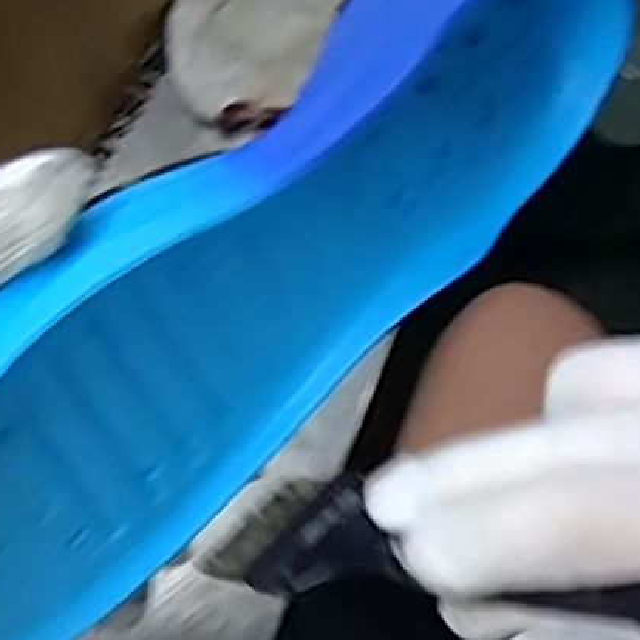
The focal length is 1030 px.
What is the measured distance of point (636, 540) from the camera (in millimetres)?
217

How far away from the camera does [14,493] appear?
0.851ft

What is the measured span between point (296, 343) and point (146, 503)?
0.070 m

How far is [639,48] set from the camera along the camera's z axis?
2.577 feet

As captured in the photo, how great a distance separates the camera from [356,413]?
21.53 inches

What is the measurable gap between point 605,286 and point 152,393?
3.980 ft

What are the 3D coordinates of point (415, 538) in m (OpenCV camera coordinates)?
(0.022, 0.051, 0.246)

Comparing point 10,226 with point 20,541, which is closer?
point 10,226

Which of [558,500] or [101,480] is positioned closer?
[558,500]

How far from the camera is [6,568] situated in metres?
0.263

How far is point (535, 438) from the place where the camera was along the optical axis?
0.813 ft

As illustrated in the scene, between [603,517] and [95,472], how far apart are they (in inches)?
5.29

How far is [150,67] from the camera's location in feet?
2.072

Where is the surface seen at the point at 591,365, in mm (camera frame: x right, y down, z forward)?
(66, 11, 260)

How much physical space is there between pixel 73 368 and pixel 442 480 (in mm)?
97

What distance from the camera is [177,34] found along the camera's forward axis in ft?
2.089

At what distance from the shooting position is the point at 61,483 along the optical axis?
0.272m

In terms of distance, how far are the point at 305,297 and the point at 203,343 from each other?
0.040m

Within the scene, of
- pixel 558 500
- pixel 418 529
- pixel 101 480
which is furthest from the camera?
pixel 101 480

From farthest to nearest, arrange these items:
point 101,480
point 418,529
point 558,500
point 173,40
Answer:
point 173,40 > point 101,480 > point 418,529 > point 558,500

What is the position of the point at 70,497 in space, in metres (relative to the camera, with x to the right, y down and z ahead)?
(-0.068, 0.048, 0.276)

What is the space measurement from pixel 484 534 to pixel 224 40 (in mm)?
469
